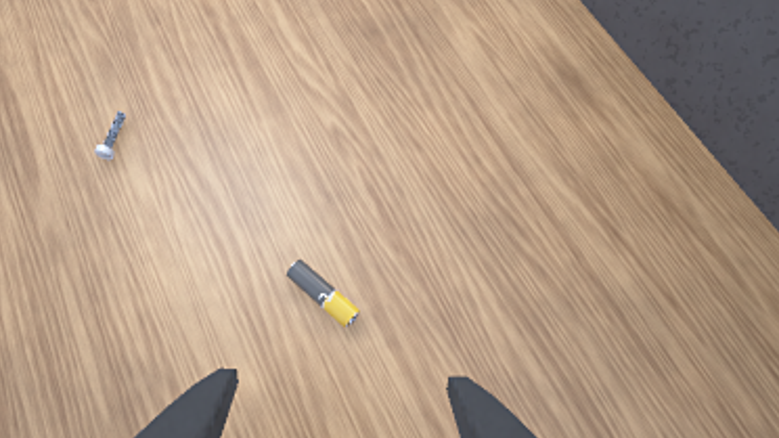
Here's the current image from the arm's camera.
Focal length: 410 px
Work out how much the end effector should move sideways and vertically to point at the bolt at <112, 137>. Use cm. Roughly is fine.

16 cm to the left and 7 cm up

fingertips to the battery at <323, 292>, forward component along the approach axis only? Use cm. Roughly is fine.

roughly 10 cm

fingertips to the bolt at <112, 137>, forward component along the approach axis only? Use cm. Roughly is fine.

roughly 18 cm

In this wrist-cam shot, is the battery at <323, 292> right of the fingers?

no

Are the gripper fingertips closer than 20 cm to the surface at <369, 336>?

yes

